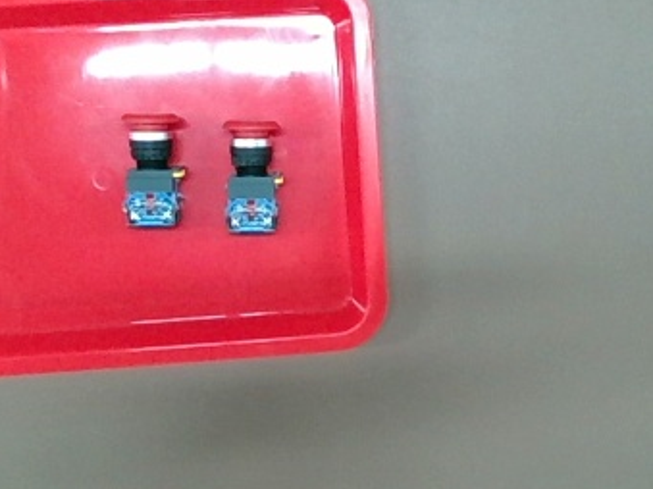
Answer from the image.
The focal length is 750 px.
Guess how far pixel (540, 29) is from the lens.
53.5 centimeters.
is the camera less than 40 centimeters away from pixel (571, 299)
Return a boolean.
False
Please estimate how far pixel (449, 335) lies from pixel (540, 29).
23.5 centimeters.
From pixel (316, 206), how far is pixel (51, 330)?
21.4 centimeters.
does pixel (316, 206) exceed 36 centimeters in distance from the camera
Return a boolean.
True
Let me know the depth of pixel (449, 335).
56.4 centimeters.
Estimate the distance from the camera to pixel (51, 330).
55.0 centimeters.
Depth estimate for pixel (625, 191), please.
55.3 centimeters.
